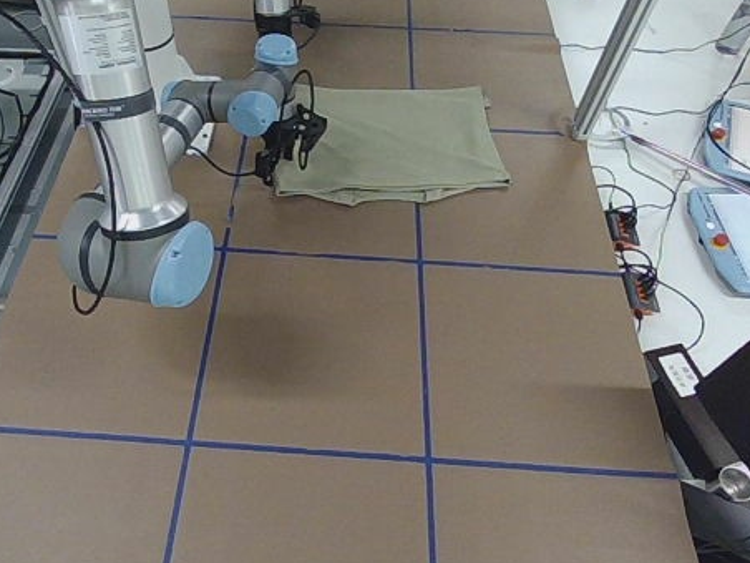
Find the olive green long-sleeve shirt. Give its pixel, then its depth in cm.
(377, 143), 142.5 cm
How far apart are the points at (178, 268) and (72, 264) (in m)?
0.16
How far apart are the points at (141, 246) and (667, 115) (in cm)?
152.3
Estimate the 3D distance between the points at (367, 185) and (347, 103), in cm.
25.8
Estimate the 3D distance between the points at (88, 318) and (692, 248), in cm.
131.4
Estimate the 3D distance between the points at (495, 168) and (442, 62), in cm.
41.4
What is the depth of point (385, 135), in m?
1.44
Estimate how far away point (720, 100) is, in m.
1.64
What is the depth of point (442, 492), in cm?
97.8
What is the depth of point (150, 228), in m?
0.76
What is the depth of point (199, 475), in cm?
99.1
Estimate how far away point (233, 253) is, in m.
1.25
